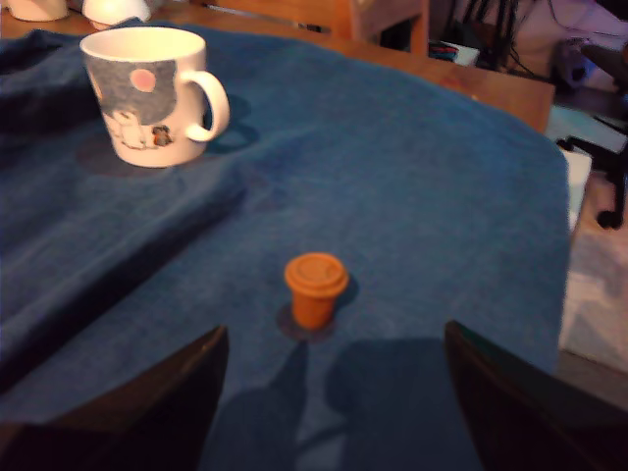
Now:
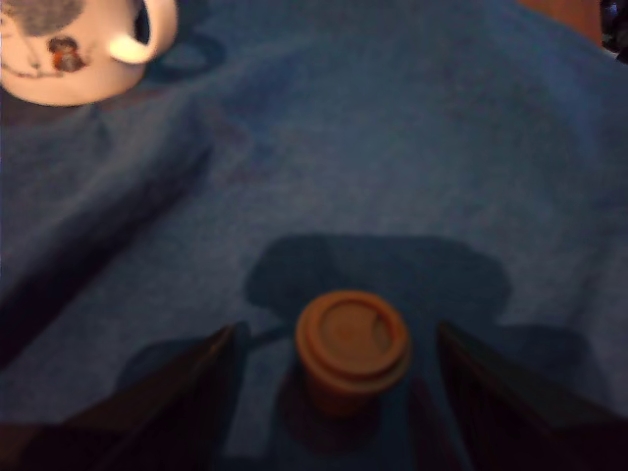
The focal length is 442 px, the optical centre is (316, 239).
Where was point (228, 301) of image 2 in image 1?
[250, 270]
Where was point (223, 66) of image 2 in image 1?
[257, 143]
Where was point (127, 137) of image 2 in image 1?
[195, 183]
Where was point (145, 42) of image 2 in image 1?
[208, 129]
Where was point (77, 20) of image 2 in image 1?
[170, 116]
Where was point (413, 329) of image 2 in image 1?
[362, 288]
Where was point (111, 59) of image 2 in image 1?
[187, 138]
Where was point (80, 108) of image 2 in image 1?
[167, 168]
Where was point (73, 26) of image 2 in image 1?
[167, 119]
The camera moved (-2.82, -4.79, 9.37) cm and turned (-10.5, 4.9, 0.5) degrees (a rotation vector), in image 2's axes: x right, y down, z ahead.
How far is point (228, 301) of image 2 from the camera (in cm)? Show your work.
Same point in image 1: (250, 270)
Lens distortion: small
Corrected for the turn = (250, 270) rotated by (10.5, -4.9, -0.5) degrees = (210, 189)
Disparity in y = 189 − 301 = -112 px
Pixels from centre = 189 − 239 = -50 px
Depth = (focal length × move down − pixels from centre × move ahead) / disparity = (442 × (-4.79) − (-50) × 9.37) / (-112) = (-2117.18 − (-468.5)) / (-112) = -1648.68 / (-112) = 14.7 cm
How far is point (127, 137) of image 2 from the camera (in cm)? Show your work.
Same point in image 1: (195, 183)
Lens distortion: small
Corrected for the turn = (195, 183) rotated by (10.5, -4.9, -0.5) degrees = (146, 96)
Disparity in y = 96 − 137 = -41 px
Pixels from centre = 96 − 239 = -143 px
Depth = (focal length × move down − pixels from centre × move ahead) / disparity = (442 × (-4.79) − (-143) × 9.37) / (-41) = (-2117.18 − (-1339.91)) / (-41) = -777.27 / (-41) = 19.0 cm
